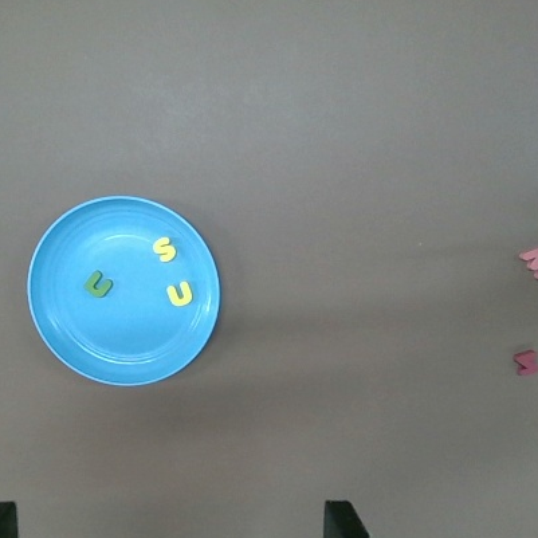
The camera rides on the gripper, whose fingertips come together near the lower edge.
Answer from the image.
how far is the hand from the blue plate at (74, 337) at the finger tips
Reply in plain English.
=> Right now, the blue plate at (74, 337) is 41.7 cm from the gripper tips.
